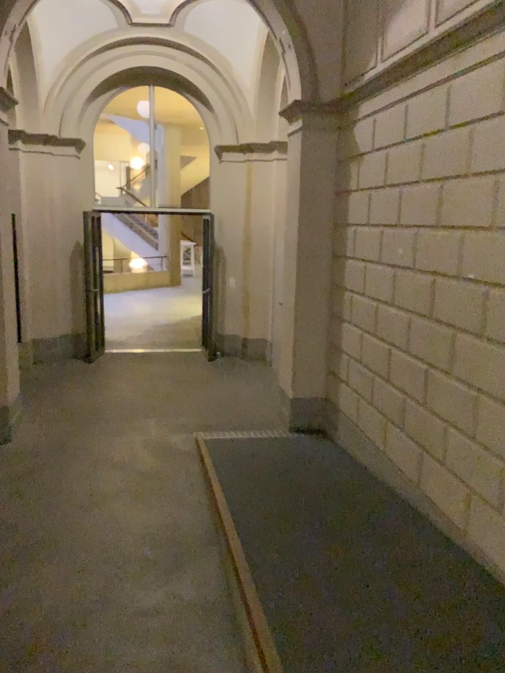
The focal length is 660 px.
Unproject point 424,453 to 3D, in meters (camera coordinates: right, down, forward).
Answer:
(1.09, 0.75, 4.23)

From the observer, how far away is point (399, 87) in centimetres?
460

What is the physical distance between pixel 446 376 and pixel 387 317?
1.01 meters

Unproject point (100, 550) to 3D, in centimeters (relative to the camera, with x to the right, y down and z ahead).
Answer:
(-94, 133, 409)

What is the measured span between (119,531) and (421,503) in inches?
77.7

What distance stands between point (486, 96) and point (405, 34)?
55.3 inches

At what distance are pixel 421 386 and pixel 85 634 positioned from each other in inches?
96.4

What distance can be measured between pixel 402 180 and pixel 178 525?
2804 mm

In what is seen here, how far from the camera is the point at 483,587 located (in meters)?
3.22

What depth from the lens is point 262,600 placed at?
3026mm

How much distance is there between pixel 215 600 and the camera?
362cm

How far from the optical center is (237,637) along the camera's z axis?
3.26 m

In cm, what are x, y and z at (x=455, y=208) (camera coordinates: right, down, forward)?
(116, -73, 379)

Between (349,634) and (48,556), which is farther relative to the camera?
(48,556)

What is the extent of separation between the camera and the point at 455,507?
378 cm

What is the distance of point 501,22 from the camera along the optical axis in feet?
10.7

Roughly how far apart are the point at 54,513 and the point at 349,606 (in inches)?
93.6

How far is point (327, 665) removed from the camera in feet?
8.36

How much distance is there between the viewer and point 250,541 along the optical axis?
3715mm
